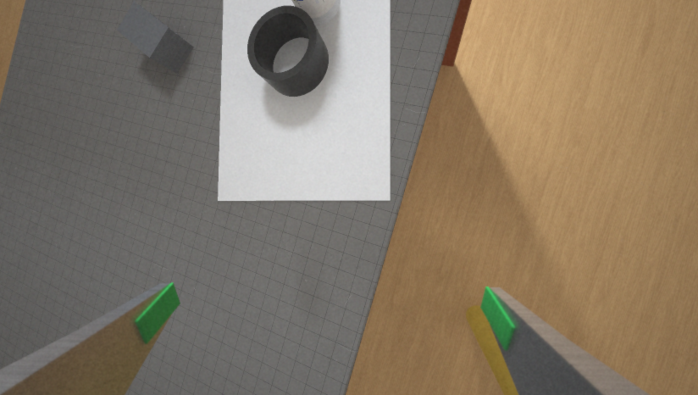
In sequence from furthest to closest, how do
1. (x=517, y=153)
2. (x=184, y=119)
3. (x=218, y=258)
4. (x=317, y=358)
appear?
1. (x=517, y=153)
2. (x=184, y=119)
3. (x=218, y=258)
4. (x=317, y=358)

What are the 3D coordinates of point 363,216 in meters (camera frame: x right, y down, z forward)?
(0.019, 0.025, 0.345)

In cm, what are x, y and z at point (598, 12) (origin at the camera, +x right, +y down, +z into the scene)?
(99.1, -73.5, 105.5)

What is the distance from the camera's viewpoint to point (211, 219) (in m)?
0.40

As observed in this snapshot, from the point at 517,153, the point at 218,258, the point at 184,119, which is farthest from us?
the point at 517,153

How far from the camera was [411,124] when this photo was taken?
1.105ft

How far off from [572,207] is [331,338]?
114.9cm

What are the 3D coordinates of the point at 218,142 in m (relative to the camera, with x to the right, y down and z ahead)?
(-0.201, -0.084, 0.404)

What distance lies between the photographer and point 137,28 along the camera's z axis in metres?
0.40

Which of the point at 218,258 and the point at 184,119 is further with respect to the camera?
the point at 184,119

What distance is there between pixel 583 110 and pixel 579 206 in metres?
0.38

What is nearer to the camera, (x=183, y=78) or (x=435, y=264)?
(x=183, y=78)

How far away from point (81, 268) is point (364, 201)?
0.52 metres

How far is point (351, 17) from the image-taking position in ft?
1.19

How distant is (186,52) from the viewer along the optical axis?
0.42 metres

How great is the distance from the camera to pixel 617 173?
3.316 feet

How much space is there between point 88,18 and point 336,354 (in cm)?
72.7

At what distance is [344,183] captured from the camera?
0.35 m

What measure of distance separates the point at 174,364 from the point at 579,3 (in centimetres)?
172.5

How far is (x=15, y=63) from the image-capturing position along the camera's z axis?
1.738 ft

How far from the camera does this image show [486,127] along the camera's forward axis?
44.44 inches

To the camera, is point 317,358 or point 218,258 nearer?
point 317,358

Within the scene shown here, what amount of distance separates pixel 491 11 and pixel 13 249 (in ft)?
5.54
